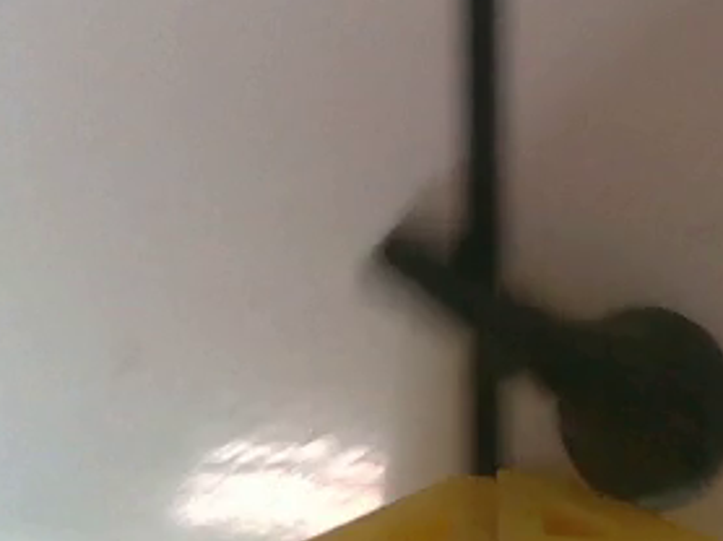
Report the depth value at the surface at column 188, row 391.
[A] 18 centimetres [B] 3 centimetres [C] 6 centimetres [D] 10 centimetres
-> D
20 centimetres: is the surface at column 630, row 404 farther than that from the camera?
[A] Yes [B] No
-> B
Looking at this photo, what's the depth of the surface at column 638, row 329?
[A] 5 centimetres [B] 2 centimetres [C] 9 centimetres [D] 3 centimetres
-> C
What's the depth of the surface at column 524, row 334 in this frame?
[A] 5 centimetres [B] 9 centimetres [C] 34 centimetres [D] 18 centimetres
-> B
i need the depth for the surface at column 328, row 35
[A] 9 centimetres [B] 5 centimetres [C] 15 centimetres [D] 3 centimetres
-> A
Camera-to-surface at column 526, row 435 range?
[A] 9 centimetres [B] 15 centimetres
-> A
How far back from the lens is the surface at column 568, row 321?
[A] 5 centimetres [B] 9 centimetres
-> B
